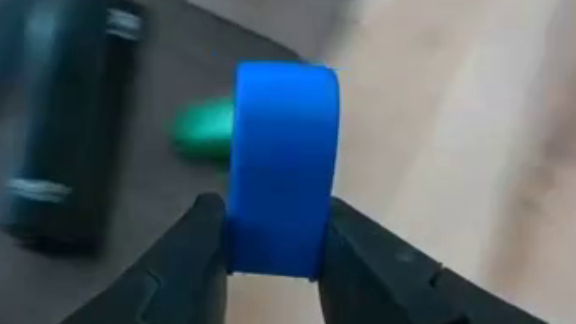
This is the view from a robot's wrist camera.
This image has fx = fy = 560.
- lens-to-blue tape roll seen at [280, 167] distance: 3.7 inches
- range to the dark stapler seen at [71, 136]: 8.4 inches
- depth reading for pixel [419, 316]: 2.6 inches
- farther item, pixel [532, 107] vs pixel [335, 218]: Pixel [532, 107]
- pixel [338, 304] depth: 3.6 inches
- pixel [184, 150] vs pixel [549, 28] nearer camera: Pixel [184, 150]
